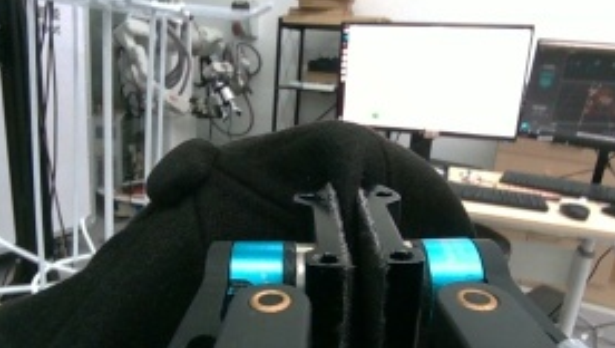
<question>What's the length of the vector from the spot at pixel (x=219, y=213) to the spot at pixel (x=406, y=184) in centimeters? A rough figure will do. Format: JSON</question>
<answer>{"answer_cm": 6}</answer>
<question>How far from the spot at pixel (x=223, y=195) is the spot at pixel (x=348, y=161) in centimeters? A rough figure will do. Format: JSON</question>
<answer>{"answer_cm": 3}</answer>
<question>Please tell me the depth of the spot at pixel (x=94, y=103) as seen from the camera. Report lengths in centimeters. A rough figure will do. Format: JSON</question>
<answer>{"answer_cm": 270}</answer>
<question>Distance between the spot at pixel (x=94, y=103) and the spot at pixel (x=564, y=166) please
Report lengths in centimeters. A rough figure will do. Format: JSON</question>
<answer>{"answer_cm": 242}</answer>
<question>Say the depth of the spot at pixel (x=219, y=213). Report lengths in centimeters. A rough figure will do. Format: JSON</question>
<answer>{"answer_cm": 13}</answer>
